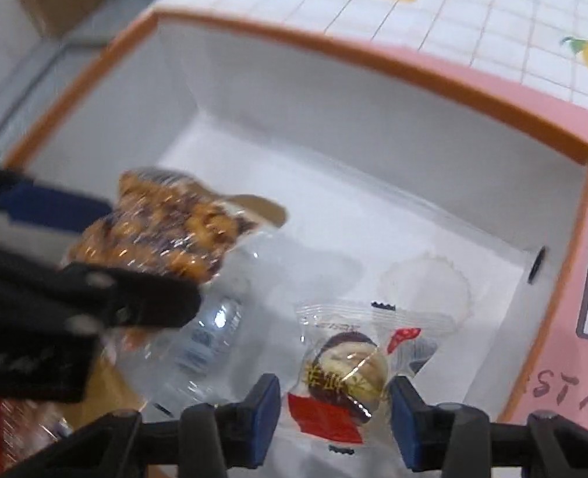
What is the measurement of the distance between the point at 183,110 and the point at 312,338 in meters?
0.262

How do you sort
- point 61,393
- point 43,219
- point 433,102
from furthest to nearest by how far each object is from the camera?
point 433,102 → point 43,219 → point 61,393

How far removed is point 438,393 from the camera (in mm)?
229

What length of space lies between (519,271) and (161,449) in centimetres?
24.3

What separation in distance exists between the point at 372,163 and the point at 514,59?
0.202 m

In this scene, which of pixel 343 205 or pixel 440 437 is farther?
pixel 343 205

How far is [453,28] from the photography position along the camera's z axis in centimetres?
37.3

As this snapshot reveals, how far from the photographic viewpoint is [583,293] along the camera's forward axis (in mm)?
237

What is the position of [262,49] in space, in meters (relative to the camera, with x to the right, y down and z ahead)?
(-0.021, -0.115, 0.246)

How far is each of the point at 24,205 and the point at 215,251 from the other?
0.085 m

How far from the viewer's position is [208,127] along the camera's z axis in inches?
13.81

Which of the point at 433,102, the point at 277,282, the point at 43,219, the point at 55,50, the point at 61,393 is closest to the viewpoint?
the point at 61,393

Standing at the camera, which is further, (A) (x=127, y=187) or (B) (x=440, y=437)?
(A) (x=127, y=187)

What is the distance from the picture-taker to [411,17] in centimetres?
38.9

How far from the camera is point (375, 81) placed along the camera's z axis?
0.217 m

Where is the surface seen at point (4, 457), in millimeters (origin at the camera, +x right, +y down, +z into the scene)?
(-223, 153, 243)

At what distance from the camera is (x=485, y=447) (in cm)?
7.0

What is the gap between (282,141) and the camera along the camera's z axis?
325mm

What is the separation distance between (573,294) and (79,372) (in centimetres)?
27.5

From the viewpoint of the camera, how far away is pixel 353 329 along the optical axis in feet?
0.465

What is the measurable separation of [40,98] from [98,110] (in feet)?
3.753

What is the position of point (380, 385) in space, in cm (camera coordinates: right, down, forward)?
(2.7, 4.6, 13.0)

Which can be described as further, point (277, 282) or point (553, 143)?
point (277, 282)
